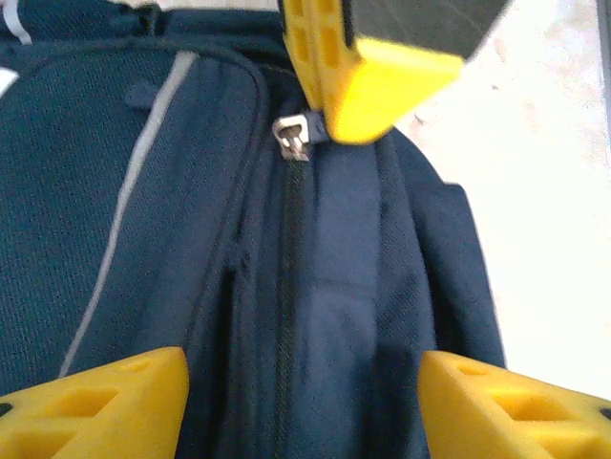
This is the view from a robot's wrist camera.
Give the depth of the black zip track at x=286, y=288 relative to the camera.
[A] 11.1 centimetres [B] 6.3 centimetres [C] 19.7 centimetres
A
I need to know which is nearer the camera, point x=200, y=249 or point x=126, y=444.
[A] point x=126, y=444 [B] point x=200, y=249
A
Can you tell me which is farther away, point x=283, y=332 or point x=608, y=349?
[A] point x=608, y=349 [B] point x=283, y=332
A
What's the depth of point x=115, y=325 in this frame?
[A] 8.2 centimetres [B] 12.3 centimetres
B
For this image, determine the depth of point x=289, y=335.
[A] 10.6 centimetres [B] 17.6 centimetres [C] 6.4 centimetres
A
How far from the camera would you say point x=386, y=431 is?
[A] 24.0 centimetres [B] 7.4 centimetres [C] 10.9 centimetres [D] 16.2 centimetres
C
